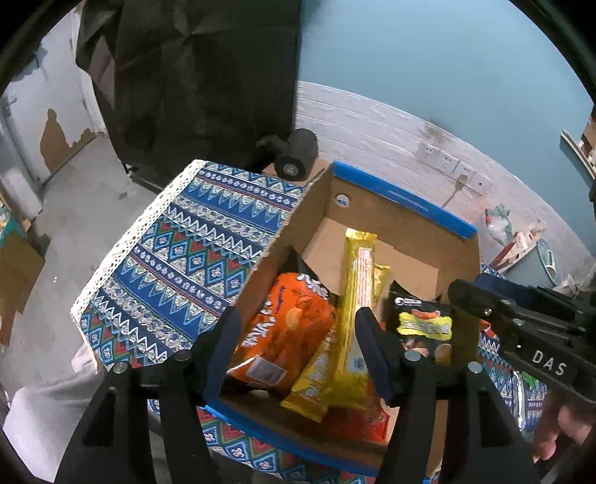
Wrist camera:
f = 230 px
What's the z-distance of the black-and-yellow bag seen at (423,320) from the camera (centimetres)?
21.4

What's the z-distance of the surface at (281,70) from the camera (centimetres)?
56.8

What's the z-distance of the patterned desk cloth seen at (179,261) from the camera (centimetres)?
32.1

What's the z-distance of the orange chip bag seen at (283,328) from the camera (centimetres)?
20.5

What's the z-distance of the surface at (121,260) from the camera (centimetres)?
29.9

